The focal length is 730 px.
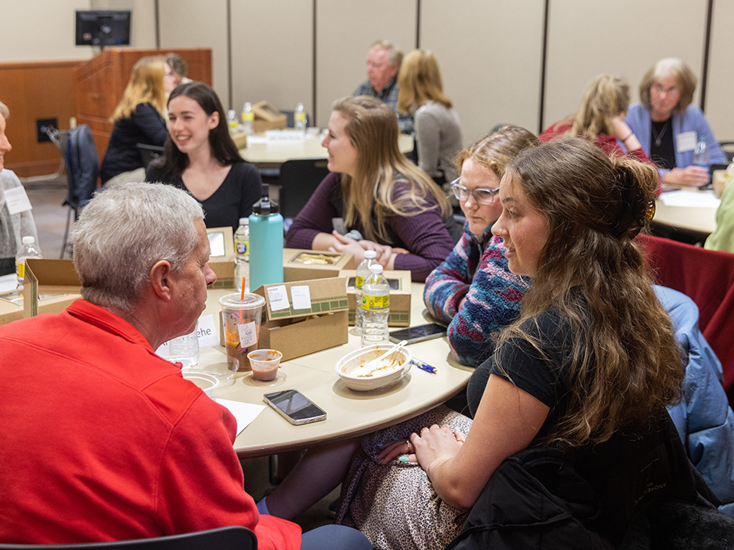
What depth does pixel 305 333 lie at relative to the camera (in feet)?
6.48

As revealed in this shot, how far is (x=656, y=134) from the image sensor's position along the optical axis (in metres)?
4.75

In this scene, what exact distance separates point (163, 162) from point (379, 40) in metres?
4.54

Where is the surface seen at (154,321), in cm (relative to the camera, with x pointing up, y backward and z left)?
(-8, -128, 38)

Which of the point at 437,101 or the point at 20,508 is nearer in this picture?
the point at 20,508

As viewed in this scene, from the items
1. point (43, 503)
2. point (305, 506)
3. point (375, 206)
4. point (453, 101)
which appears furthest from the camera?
point (453, 101)

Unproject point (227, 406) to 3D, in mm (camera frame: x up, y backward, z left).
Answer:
(-303, -1671, 321)

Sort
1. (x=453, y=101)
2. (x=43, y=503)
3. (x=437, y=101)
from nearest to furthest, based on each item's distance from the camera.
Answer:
(x=43, y=503) → (x=437, y=101) → (x=453, y=101)

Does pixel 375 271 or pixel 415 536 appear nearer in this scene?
pixel 415 536

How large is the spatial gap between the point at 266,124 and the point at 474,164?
4690mm

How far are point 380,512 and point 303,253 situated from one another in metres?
1.07

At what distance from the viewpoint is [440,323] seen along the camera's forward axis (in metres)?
2.24

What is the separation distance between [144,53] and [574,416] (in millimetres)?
7104

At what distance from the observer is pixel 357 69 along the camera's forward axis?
7658mm

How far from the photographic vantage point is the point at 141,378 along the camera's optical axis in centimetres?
110

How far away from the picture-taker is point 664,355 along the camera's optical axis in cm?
152

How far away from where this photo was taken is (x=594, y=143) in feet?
5.21

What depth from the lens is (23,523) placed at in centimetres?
103

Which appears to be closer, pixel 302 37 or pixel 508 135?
pixel 508 135

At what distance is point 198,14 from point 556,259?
8150mm

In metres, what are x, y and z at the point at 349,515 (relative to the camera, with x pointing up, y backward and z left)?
(-0.61, -1.86, 0.05)

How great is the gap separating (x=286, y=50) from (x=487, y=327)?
6.88m

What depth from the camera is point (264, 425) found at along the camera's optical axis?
5.27 ft
